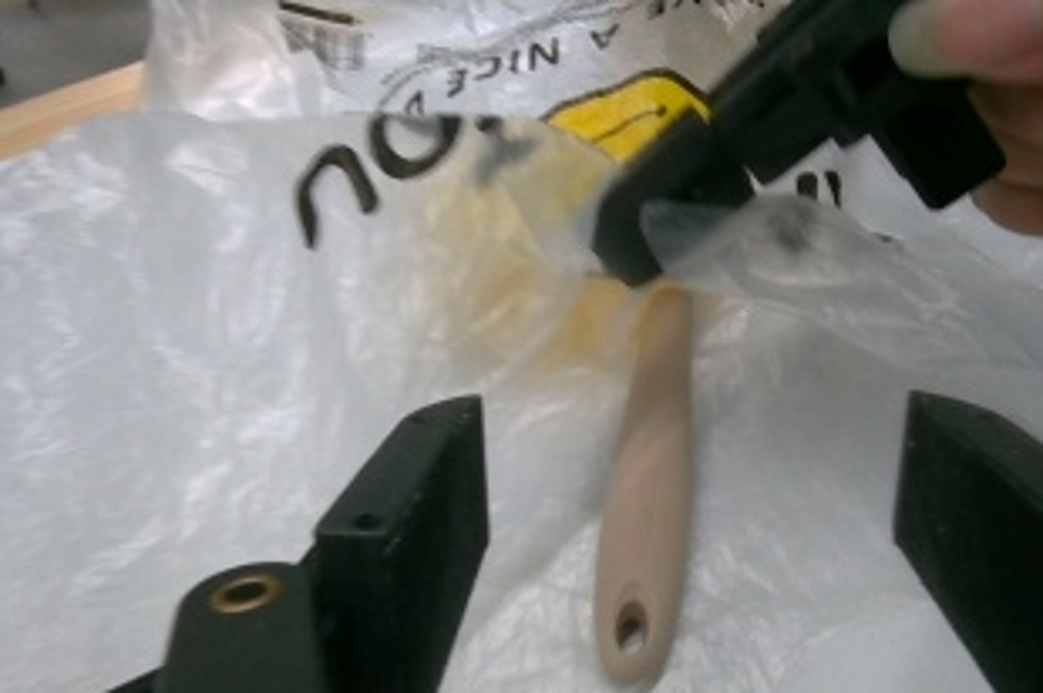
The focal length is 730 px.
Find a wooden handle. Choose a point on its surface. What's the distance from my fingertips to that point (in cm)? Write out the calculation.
Where the fingertips would meet: pixel (682, 445), depth ≈ 11.2 cm
Wooden handle: pixel (644, 550), depth ≈ 19.4 cm
Forward = object depth − fingertip depth = 19.4 − 11.2 = 8.2 cm
Right of the fingertips ≈ -0.2 cm
Down from the fingertips ≈ 3.3 cm
Straight-line distance = √(forward² + right² + down²) = √(8.2² + (-0.2)² + 3.3²) = 8.8 cm
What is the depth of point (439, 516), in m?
0.08
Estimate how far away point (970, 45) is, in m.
0.13
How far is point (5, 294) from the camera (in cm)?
26.0
